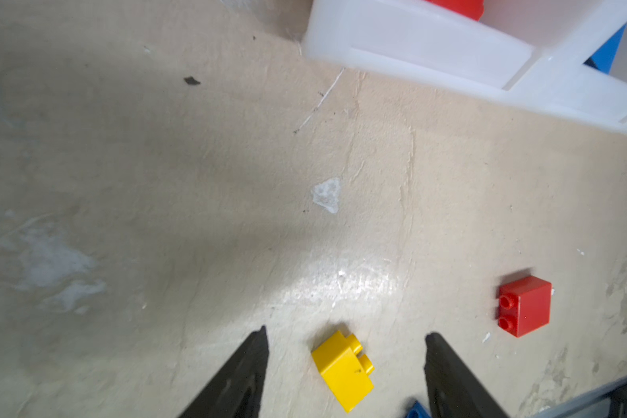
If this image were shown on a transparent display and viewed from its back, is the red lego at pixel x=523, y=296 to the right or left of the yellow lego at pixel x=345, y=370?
left
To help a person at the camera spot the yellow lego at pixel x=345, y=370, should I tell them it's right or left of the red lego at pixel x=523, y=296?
left
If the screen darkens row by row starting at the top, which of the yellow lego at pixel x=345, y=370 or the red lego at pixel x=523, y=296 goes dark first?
the red lego
